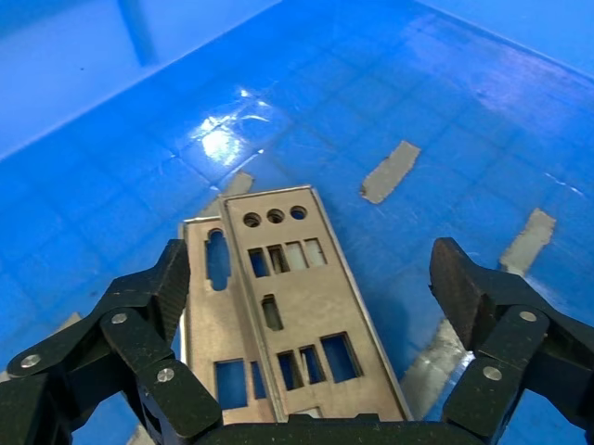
| more distant: the spot at (304, 41) or the spot at (239, 323) | the spot at (304, 41) |
| range to the spot at (220, 373) | 8.6 inches |
| more remote of the spot at (397, 410) and the spot at (130, 155) | the spot at (130, 155) |
| depth to the spot at (319, 264) | 9.8 inches |
| the spot at (304, 41) to the spot at (220, 373) straight line | 13.0 inches |
| range to the spot at (305, 298) | 9.2 inches |
